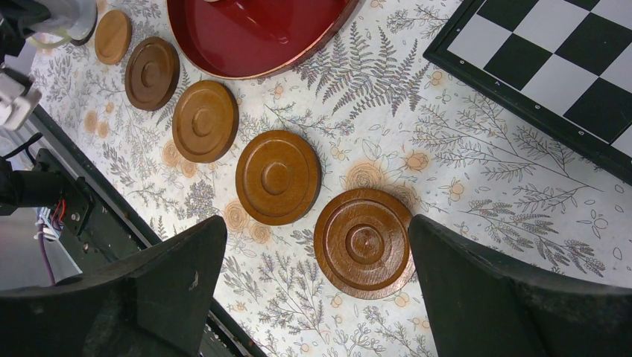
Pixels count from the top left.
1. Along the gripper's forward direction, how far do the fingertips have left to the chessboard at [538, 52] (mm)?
160 mm
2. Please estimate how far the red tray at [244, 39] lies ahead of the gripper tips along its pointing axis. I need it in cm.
31.7 cm
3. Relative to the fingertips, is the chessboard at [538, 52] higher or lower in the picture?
higher
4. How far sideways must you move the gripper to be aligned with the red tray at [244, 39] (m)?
left: 0.093 m
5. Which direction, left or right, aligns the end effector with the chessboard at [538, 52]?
right
